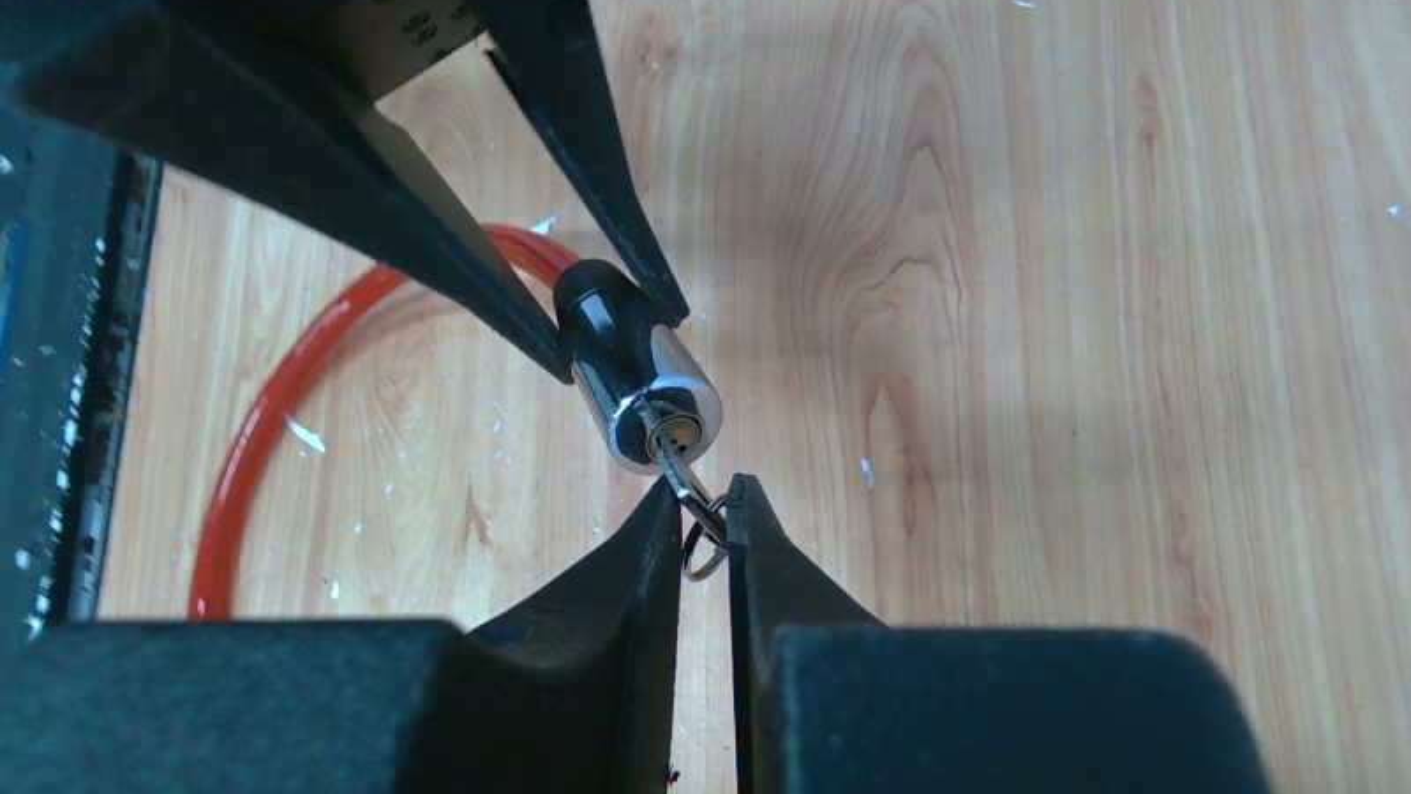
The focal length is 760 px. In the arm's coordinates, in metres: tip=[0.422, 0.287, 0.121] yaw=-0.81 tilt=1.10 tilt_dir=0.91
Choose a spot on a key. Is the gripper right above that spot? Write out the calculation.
Key: at (685, 477)
Spot straight below the gripper: (814, 520)
Gap right in the image ≈ -0.001 m
Gap up in the image ≈ 0.001 m
Image right, in the arm's axes = (cos(yaw), sin(yaw)) = (cos(-0.81), sin(-0.81)) = (0.689, -0.724)
Image up, in the arm's axes = (-sin(yaw), cos(yaw)) = (0.724, 0.689)
Move = gap right * image right + gap up * image up = -0.001 * (0.689, -0.724) + 0.001 * (0.724, 0.689) = (0.000, 0.001) m
Goal = tip + move = (0.422, 0.287) + (0.000, 0.001) = (0.422, 0.288) m
Distance to move = sqrt(0.000^2 + 0.001^2) = 0.001 m
Lined up (within 0.02 m)? 0.001 < 0.02, so yes
